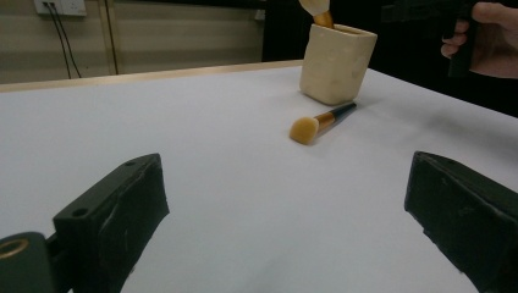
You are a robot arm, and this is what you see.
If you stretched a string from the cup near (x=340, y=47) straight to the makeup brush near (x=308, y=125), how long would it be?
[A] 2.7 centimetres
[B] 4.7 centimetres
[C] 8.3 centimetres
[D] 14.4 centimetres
D
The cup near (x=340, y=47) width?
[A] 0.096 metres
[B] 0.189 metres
A
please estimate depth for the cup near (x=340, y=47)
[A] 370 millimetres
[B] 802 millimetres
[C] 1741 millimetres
A
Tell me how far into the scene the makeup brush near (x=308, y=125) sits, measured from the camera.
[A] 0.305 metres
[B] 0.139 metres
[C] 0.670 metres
A
